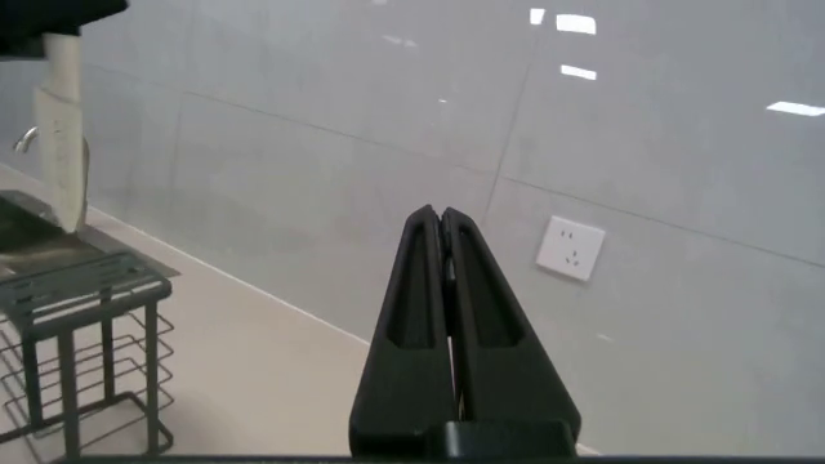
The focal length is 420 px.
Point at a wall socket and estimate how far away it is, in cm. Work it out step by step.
Location: (571, 248)
Edge pixels: (541, 238), (597, 257)
Span in pixels = sqrt((597 - 541)**2 + (257 - 238)**2) = 59 px
Physical span ~ 9.1 cm
Depth = focal length * physical span / span in pixels = 420 * 9.1 / 59 = 64.8 cm
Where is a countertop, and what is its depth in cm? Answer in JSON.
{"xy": [258, 374], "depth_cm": 59.8}
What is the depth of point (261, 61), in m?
0.876
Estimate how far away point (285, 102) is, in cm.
86.7
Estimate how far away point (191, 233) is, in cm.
98.3
